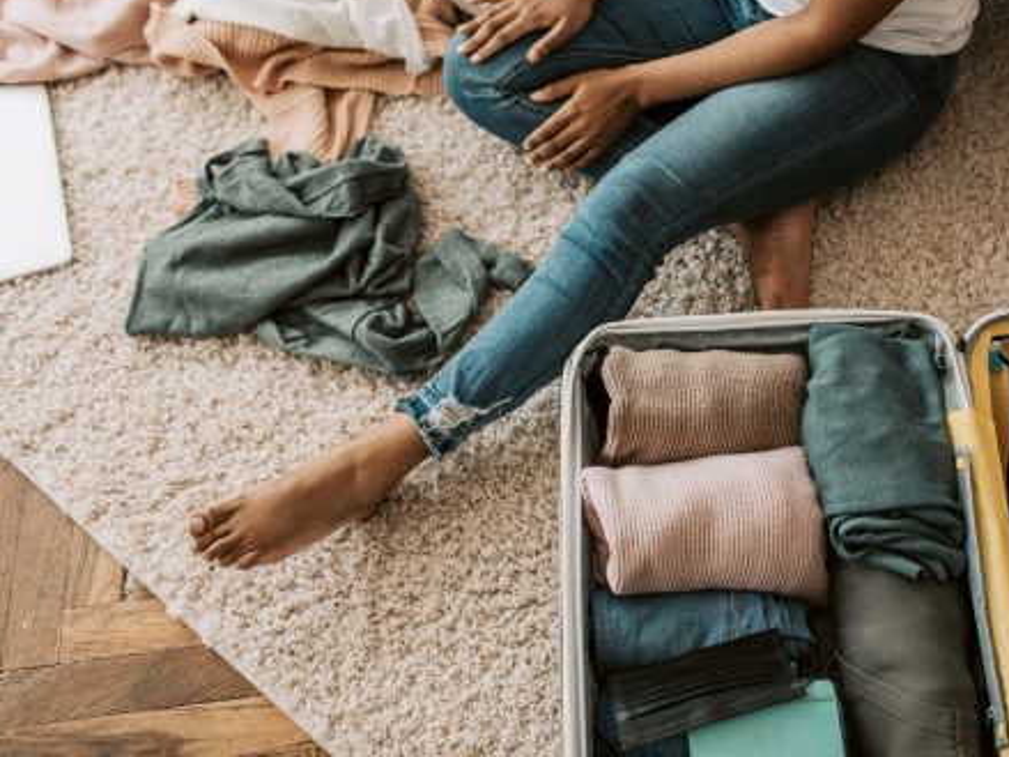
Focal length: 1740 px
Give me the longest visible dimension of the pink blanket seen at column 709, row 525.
26 centimetres

